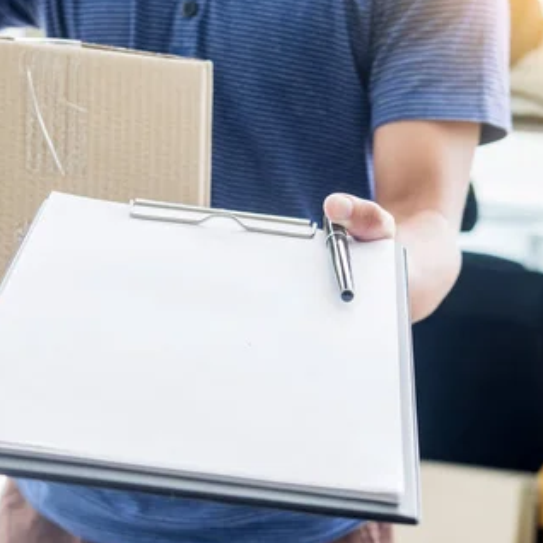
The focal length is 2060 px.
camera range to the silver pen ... 46.2 in
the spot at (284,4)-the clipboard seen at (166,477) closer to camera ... the clipboard seen at (166,477)
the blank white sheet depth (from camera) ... 44.1 in
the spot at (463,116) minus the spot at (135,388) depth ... 12.7 in
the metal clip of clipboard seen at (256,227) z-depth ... 47.7 in
